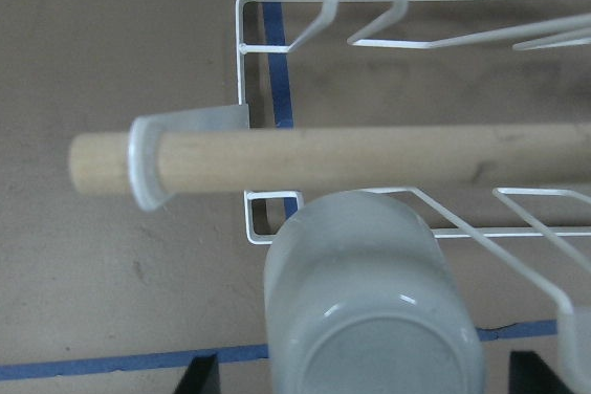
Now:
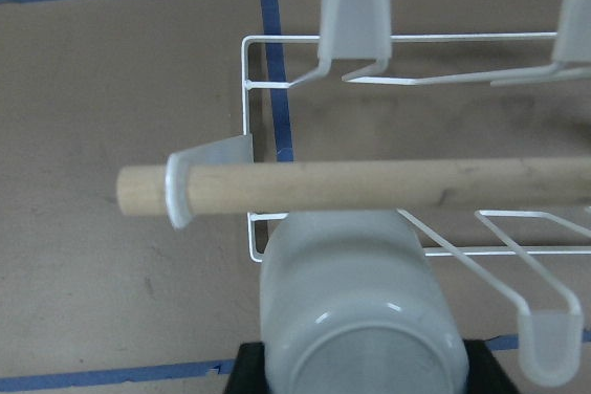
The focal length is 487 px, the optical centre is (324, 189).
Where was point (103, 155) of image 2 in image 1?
[85, 128]
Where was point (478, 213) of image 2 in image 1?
[496, 191]
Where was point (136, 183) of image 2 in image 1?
[94, 155]
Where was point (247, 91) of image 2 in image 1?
[242, 56]
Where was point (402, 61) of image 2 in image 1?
[415, 24]
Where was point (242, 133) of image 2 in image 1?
[237, 103]
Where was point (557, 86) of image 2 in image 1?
[586, 51]
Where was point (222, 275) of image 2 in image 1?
[217, 258]
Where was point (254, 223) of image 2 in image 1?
[251, 202]
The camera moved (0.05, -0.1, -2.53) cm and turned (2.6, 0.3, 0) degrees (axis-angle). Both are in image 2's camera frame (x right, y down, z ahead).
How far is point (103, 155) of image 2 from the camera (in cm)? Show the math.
Match in image 1: (85, 128)
Lens distortion: small
Corrected for the turn = (85, 128) rotated by (-2.6, -0.3, 0) degrees = (83, 150)
Disparity in x = 83 - 103 = -20 px
Pixels from centre = 83 - 324 = -241 px
Depth = (focal length * move right - pixels from centre * move ahead) / disparity = (487 * 0.05 - (-241) * (-2.53)) / (-20) = (24.35 - 609.73) / (-20) = -585.38 / (-20) = 29.3 cm
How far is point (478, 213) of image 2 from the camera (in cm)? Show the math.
Match in image 1: (496, 191)
Lens distortion: small
Corrected for the turn = (496, 191) rotated by (-2.6, -0.3, 0) degrees = (493, 213)
Disparity in x = 493 - 478 = 15 px
Pixels from centre = 493 - 324 = 169 px
Depth = (focal length * move right - pixels from centre * move ahead) / disparity = (487 * 0.05 - 169 * (-2.53)) / 15 = (24.35 - (-427.57)) / 15 = 451.92 / 15 = 30.1 cm
